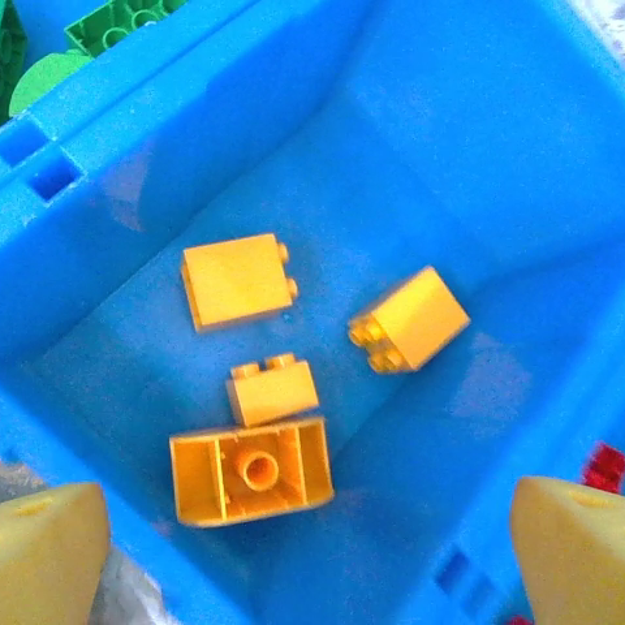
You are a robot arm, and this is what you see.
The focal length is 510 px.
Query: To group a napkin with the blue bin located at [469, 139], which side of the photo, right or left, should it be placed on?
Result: Right
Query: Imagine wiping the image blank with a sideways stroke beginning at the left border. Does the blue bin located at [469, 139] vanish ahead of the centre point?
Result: No
